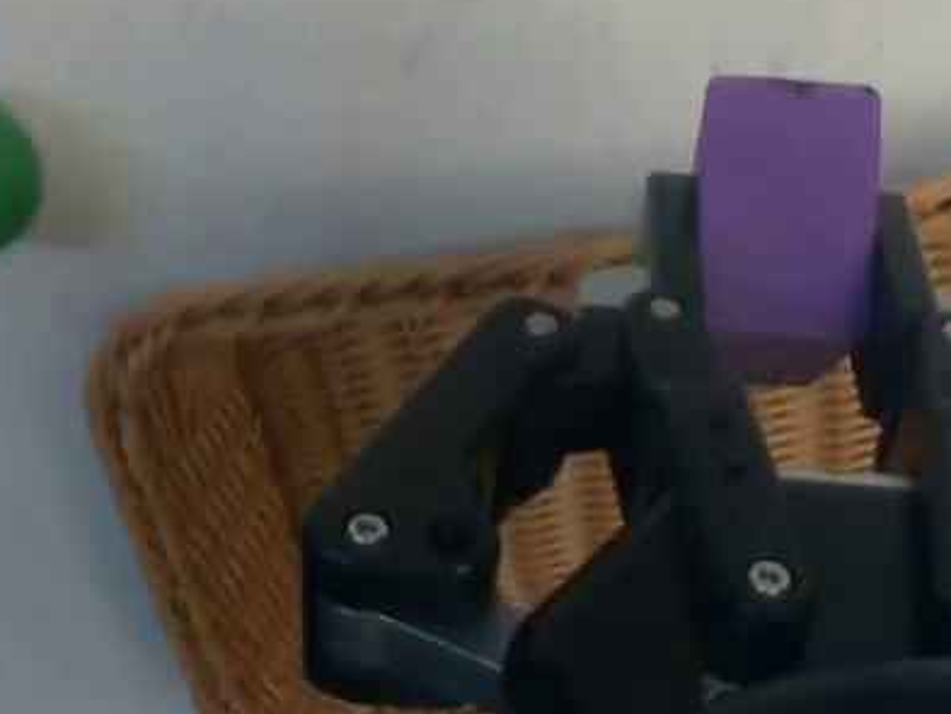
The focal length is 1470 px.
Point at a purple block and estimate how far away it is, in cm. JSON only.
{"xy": [787, 158], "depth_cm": 20.7}
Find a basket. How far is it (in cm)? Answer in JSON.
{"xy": [233, 398], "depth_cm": 43.9}
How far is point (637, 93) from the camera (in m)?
0.40
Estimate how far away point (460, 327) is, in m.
0.44
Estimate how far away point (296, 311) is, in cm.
37.1
